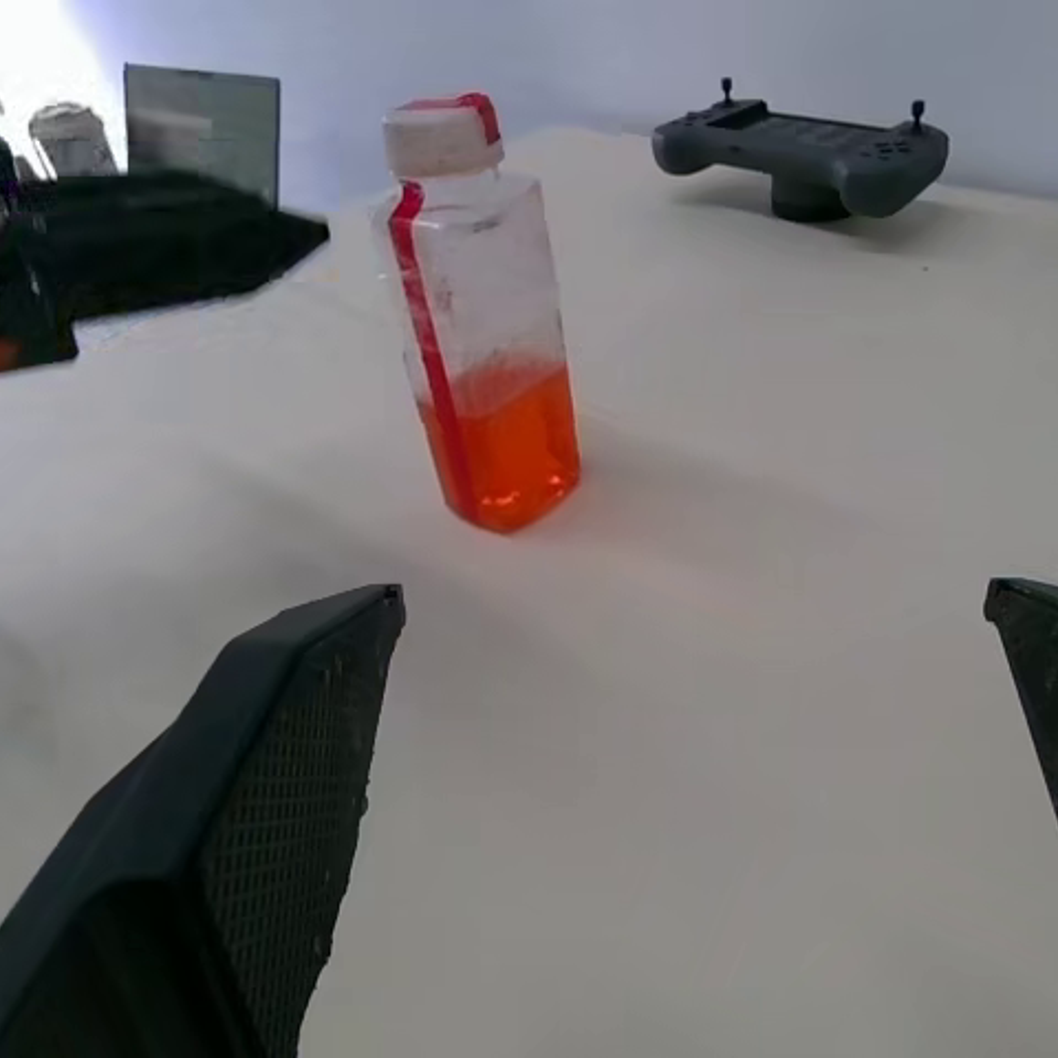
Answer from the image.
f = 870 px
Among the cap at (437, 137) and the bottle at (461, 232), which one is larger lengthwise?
the bottle
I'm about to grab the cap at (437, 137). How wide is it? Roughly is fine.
1 inch
